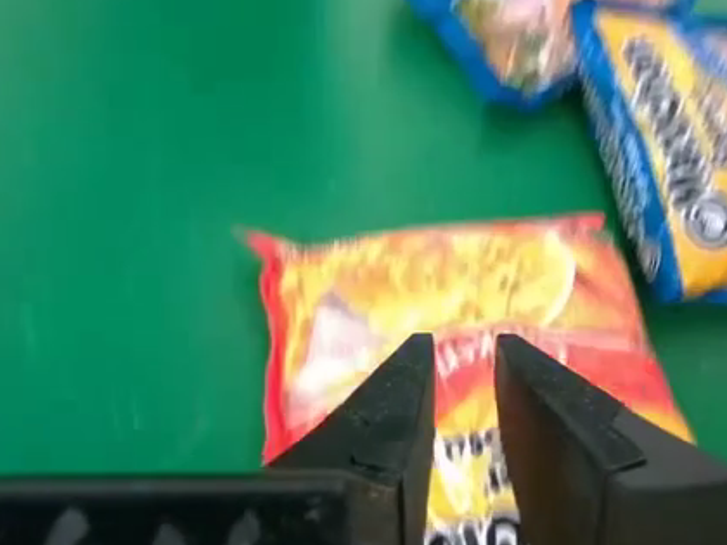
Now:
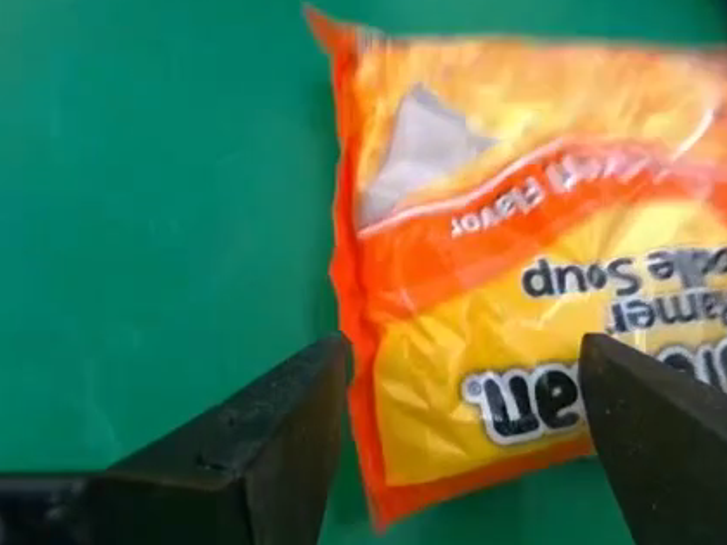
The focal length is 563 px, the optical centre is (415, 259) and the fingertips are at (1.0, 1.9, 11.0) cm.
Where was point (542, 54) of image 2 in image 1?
[432, 247]
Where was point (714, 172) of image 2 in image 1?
[571, 340]
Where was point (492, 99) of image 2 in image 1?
[390, 296]
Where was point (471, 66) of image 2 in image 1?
[373, 266]
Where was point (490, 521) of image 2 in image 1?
out of view
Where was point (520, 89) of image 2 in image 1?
[413, 283]
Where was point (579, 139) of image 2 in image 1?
[459, 326]
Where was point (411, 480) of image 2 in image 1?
out of view
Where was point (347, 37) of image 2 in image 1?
[273, 249]
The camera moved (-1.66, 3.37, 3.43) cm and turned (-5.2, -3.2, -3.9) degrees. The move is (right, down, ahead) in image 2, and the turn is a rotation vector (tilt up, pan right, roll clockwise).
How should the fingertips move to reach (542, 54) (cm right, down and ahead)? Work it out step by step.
Match in image 1: (432, 247)
Lens distortion: small
With the camera's turn undone = (432, 247) rotated by (5.2, 3.2, 3.9) degrees = (466, 198)
Disparity in y = 198 - 54 = 144 px
Pixels from centre = 198 - 259 = -61 px
Depth = (focal length · move down - pixels from centre · move ahead) / disparity = (563 · 3.37 - (-61) · 3.43) / 144 = (1897.31 - (-209.23)) / 144 = 2106.54 / 144 = 14.6 cm
Right of the camera = (x - centre x) · depth / focal length = (542 - 415) · 14.6 / 563 = 3.3 cm
Down from the camera = (y - centre y) · depth / focal length = (54 - 259) · 14.6 / 563 = -5.3 cm
From the fingertips = (right, down, depth) - fingertips = (3.3, -5.3, 14.6) - (1.0, 1.9, 11.0) = (2.3, -7.2, 3.6) cm
Is that point where the fingertips would close? no
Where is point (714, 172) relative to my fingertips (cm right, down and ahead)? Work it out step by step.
Match in image 1: (571, 340)
Lens distortion: small
With the camera's turn undone = (571, 340) rotated by (5.2, 3.2, 3.9) degrees = (599, 301)
Disparity in y = 301 - 172 = 129 px
Pixels from centre = 301 - 259 = 42 px
Depth = (focal length · move down - pixels from centre · move ahead) / disparity = (563 · 3.37 - 42 · 3.43) / 129 = (1897.31 - 144.06) / 129 = 1753.25 / 129 = 13.6 cm
Right of the camera = (x - centre x) · depth / focal length = (714 - 415) · 13.6 / 563 = 7.2 cm
Down from the camera = (y - centre y) · depth / focal length = (172 - 259) · 13.6 / 563 = -2.1 cm
From the fingertips = (right, down, depth) - fingertips = (7.2, -2.1, 13.6) - (1.0, 1.9, 11.0) = (6.2, -4.0, 2.6) cm
Is that point where the fingertips would close? no
